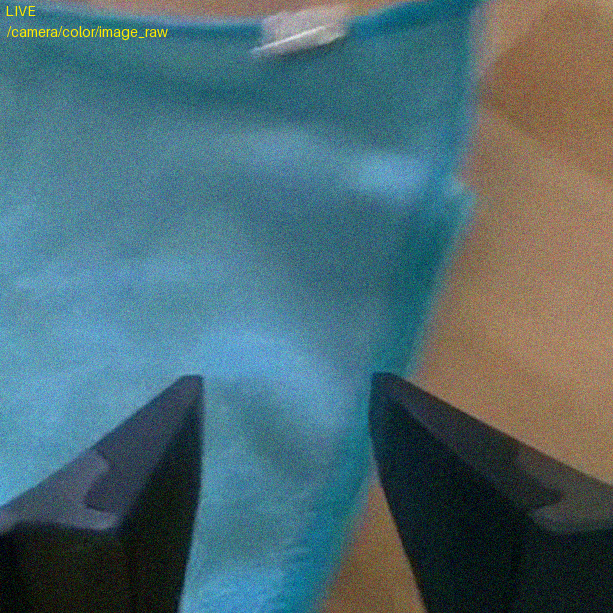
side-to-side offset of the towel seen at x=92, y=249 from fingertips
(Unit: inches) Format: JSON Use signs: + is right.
{"right_in": -2.2}
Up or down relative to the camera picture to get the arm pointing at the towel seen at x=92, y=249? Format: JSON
{"estimate": "up"}
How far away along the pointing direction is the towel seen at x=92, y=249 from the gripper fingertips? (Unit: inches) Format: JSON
{"estimate_in": 2.9}
